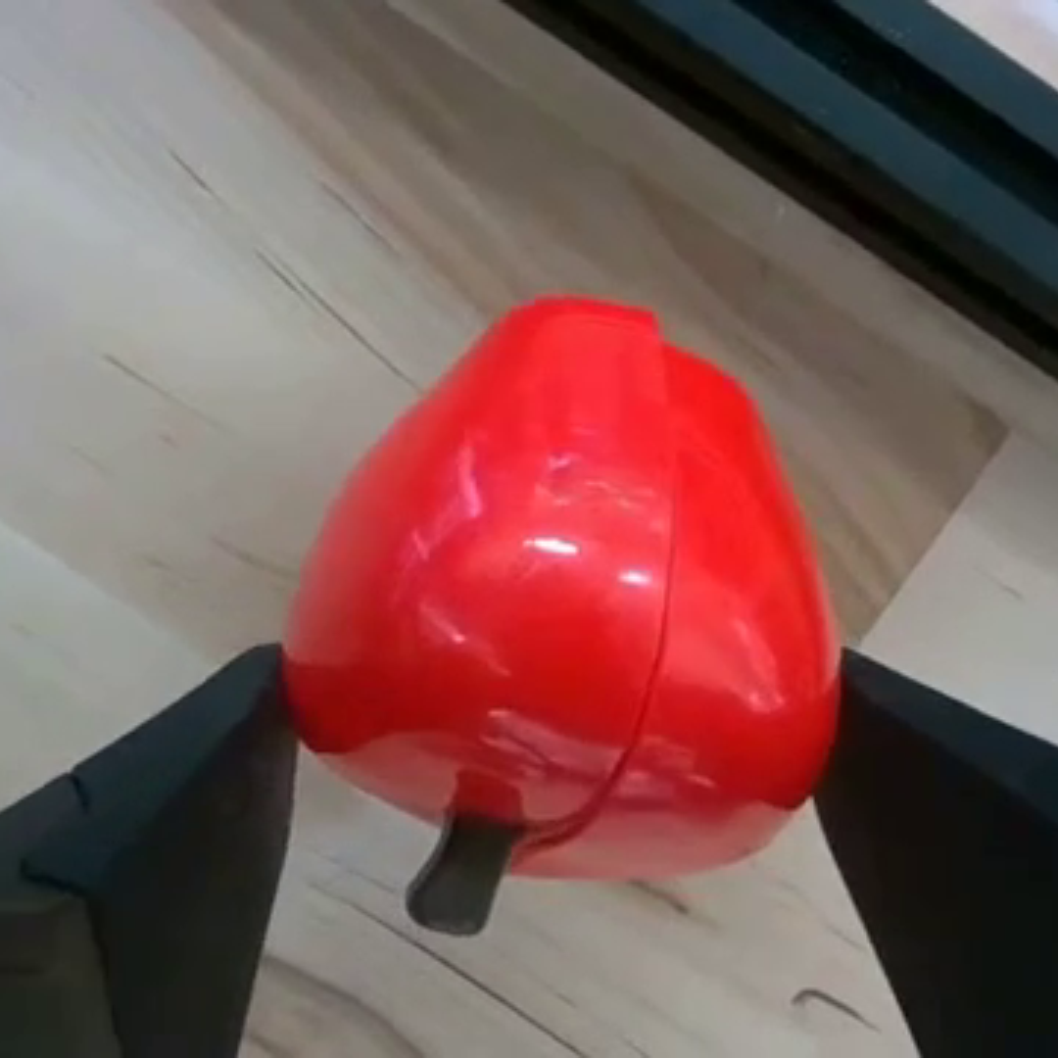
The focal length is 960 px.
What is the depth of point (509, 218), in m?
0.13
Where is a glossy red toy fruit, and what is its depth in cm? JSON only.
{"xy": [562, 677], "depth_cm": 8.2}
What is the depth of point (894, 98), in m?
0.11
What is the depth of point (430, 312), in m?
0.13
